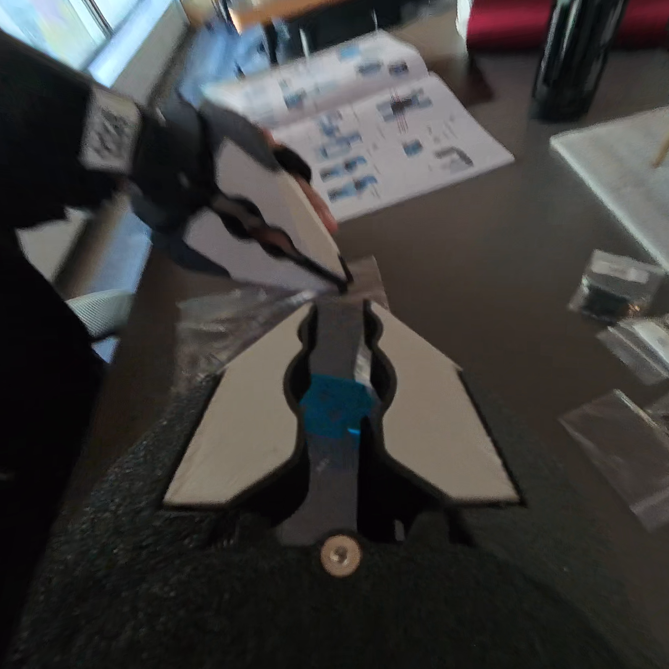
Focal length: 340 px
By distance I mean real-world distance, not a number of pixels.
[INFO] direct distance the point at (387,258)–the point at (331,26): 52.1 in
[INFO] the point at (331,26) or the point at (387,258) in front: The point at (387,258)
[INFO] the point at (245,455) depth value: 2.8 in
